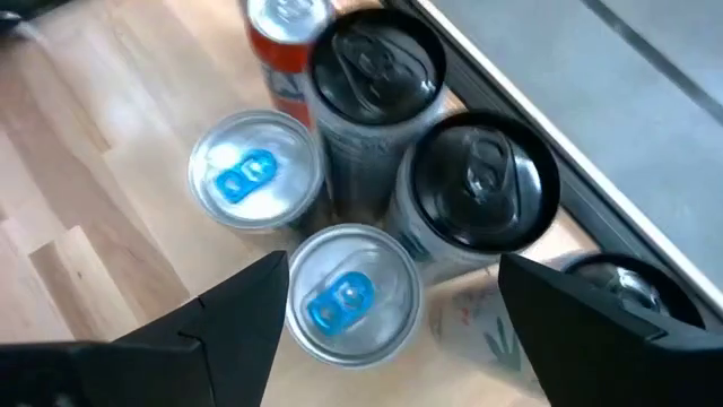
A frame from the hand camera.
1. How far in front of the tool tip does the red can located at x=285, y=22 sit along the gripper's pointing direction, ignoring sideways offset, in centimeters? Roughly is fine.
approx. 17 cm
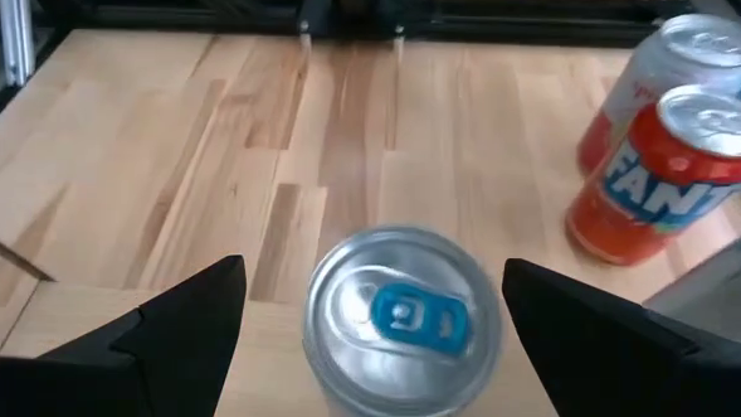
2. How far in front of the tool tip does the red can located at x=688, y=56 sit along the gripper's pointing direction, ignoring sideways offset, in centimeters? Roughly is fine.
approx. 17 cm
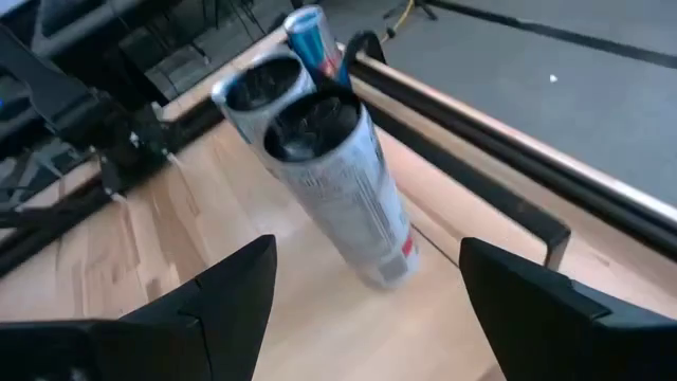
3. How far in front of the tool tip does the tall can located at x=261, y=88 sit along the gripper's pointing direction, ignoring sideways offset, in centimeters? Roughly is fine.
approx. 13 cm
